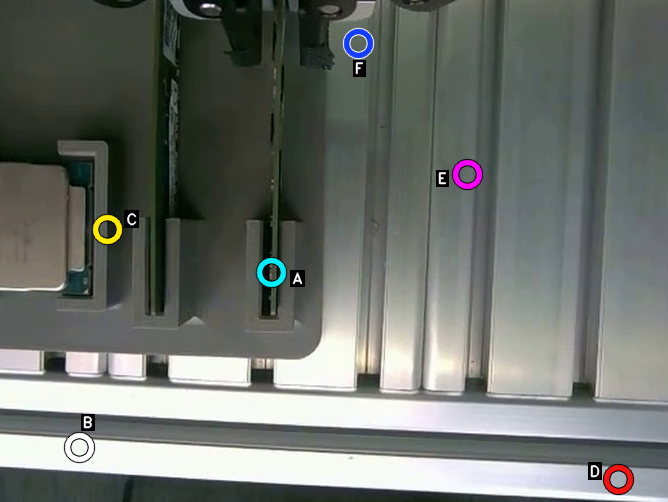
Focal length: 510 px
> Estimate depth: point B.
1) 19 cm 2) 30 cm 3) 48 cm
1)
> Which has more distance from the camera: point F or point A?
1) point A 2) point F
2)
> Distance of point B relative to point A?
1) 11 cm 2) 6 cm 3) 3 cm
1)
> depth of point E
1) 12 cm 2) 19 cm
2)
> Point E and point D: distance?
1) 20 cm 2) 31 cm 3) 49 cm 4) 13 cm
4)
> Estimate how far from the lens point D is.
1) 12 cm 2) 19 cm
2)
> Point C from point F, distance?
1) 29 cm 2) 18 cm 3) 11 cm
3)
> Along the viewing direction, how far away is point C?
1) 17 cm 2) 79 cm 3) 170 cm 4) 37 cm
1)
